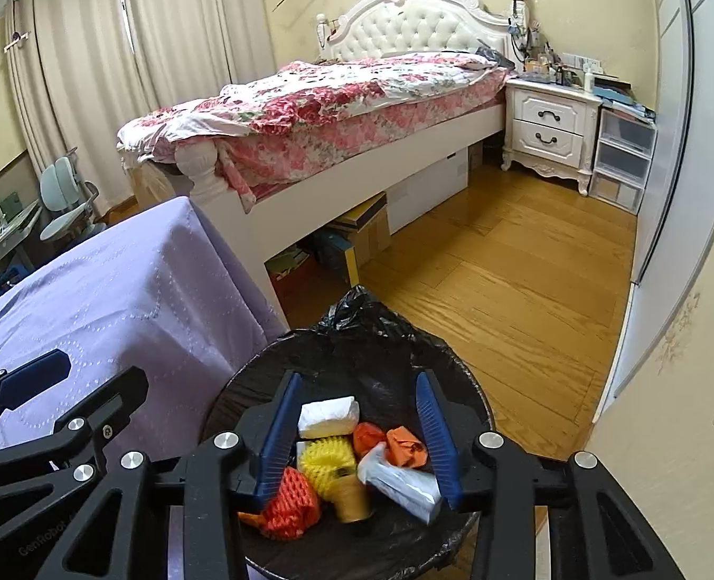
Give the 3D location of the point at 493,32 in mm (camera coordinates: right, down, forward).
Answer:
(842, -1617, 1426)

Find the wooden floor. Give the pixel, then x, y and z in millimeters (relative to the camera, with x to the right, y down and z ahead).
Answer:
(517,285), at (537, -17, 997)

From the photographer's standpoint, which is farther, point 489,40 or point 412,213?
point 489,40

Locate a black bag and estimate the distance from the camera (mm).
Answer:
[353, 305], 343 mm

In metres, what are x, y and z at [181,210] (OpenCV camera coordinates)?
(-0.215, -0.099, 0.352)

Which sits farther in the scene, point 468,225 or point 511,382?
point 468,225

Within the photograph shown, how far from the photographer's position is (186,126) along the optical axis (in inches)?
20.37

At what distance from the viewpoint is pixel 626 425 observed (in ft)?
1.101

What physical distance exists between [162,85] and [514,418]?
3223mm

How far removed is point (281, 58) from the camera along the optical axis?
2.693 m

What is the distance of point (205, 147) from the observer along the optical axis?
565mm

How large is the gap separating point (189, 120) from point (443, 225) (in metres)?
1.043

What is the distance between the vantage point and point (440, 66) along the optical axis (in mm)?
1161

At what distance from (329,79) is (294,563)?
124.6 cm

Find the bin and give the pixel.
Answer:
(480, 411)

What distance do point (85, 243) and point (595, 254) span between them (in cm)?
154.4

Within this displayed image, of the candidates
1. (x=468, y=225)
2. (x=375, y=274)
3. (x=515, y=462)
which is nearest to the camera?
(x=515, y=462)

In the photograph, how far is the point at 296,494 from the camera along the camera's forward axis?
0.816ft

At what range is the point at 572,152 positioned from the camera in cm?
130.0

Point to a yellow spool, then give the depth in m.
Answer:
(351, 504), 0.253 m

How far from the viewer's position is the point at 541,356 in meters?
0.784

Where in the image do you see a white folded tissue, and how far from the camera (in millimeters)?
(329,416), 319 millimeters
